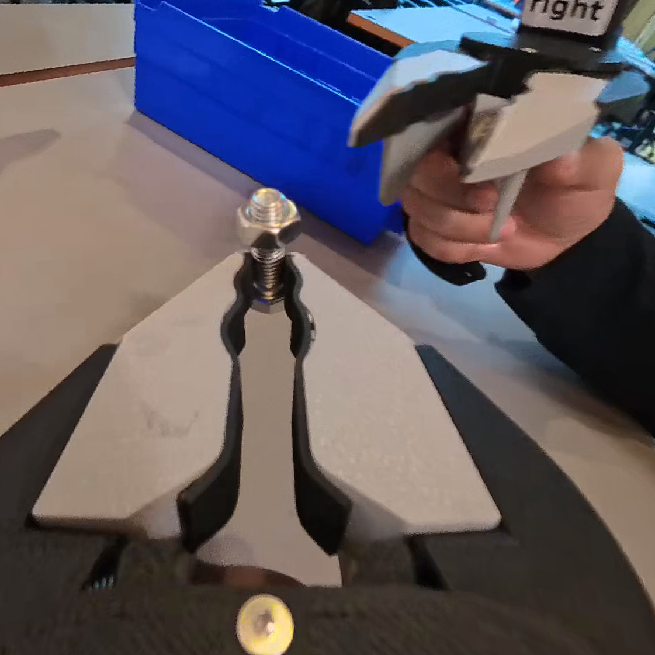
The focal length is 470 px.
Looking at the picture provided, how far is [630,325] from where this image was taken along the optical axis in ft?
1.132

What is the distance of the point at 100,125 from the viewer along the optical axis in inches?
14.90

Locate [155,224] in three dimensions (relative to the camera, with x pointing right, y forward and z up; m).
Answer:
(-0.124, 0.315, 0.073)

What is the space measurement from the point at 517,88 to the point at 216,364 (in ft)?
0.670

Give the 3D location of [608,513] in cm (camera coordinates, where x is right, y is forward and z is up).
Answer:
(15.5, 29.8, -10.4)

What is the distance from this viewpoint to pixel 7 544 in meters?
0.058

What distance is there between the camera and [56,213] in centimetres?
28.2

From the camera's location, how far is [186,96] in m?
0.389

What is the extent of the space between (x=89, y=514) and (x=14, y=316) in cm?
20.4

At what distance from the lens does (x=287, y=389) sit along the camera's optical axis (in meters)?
0.261

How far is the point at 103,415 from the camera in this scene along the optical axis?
76 mm

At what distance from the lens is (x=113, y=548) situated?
0.197 feet

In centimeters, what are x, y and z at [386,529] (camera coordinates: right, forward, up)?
(0.7, 6.7, -2.7)

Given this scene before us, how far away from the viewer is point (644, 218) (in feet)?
12.479

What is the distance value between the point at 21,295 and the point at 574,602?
259 millimetres

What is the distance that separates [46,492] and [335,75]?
557mm
